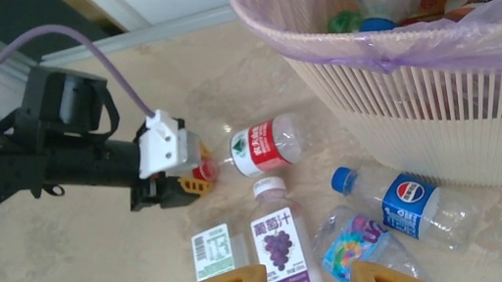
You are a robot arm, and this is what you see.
Explaining to a person looking back at the camera: is the blue-printed bottle located at 440,216 on their left or right relative to the blue cap located at 342,182?
left
If something is placed just right of the blue-printed bottle located at 440,216 in the picture, is it on the side of the blue-printed bottle located at 440,216 that faces the blue cap located at 342,182?
no
